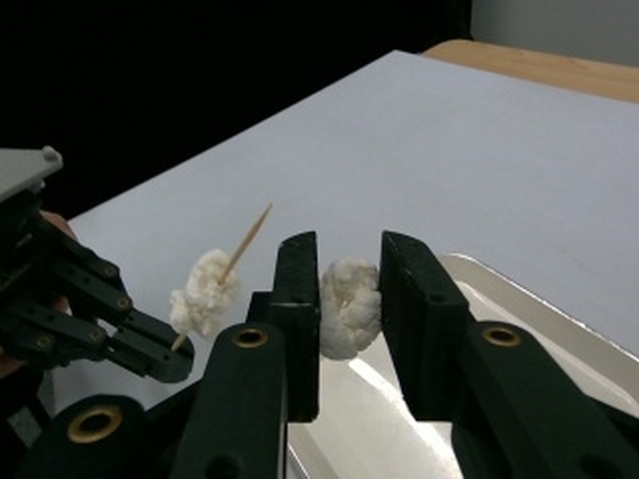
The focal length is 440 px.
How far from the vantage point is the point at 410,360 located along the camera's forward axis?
0.080 meters

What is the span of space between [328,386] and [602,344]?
141 mm

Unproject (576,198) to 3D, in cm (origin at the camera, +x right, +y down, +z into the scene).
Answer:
(18.0, -2.9, 30.6)

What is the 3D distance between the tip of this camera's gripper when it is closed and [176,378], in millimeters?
155

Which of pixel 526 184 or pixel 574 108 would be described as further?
pixel 574 108

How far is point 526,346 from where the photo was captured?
0.215ft

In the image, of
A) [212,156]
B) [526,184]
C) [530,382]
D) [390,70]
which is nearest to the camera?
[530,382]

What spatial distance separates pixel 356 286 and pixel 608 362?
7.20 inches

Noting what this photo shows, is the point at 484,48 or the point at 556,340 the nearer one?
the point at 556,340

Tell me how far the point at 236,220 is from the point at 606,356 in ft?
0.976

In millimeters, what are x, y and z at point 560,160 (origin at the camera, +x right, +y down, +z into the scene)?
(188, -62, 340)

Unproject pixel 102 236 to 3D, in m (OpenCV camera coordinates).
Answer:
(-0.224, -0.003, 0.444)

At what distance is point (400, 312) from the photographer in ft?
0.277

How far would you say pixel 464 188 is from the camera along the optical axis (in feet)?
1.142

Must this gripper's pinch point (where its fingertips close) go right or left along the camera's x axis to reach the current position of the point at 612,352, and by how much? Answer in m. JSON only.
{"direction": "right", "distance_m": 0.131}

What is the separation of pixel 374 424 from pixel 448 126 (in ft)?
0.987

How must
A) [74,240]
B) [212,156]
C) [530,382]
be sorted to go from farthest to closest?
[212,156]
[74,240]
[530,382]

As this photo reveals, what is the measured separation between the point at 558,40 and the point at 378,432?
1231mm

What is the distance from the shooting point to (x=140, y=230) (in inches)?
17.06

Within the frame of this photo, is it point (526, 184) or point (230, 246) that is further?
point (230, 246)

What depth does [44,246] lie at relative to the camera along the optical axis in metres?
0.216

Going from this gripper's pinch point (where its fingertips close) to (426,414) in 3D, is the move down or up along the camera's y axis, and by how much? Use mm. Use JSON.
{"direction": "down", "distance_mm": 25}

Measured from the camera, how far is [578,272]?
262mm

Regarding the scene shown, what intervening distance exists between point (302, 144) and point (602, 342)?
0.343 meters

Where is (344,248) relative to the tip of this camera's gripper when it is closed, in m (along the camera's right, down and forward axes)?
(0.012, 0.000, 0.221)

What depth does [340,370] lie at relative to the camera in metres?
0.255

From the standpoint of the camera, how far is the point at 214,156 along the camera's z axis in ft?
1.688
